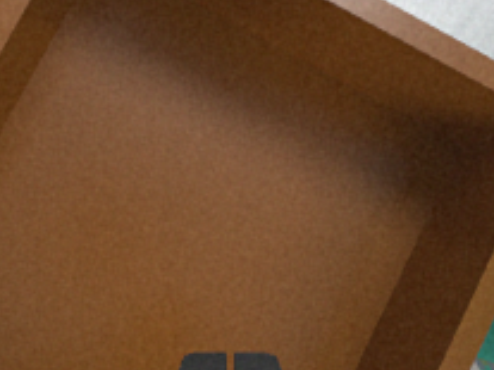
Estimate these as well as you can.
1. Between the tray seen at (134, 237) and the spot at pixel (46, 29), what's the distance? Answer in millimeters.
roughly 50 millimetres
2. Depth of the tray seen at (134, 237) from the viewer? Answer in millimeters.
roughly 191 millimetres
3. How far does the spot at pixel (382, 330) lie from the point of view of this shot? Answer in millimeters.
roughly 193 millimetres
